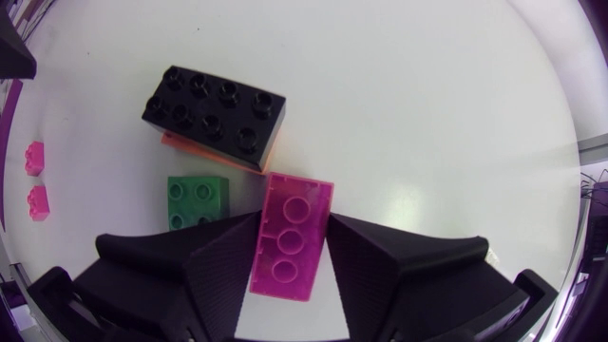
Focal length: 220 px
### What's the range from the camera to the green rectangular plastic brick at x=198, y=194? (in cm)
I'd say 10.1 cm.

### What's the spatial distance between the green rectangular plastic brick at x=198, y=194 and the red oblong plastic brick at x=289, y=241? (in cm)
Roughly 6.1 cm in a straight line.

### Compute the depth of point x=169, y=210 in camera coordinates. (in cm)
Depth: 9.9 cm.

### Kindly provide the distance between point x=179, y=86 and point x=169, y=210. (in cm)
Around 6.3 cm, point to point.

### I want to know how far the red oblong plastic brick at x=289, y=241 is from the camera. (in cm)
Its depth is about 12.5 cm.

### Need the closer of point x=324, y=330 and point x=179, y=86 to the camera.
The closer one is point x=179, y=86.

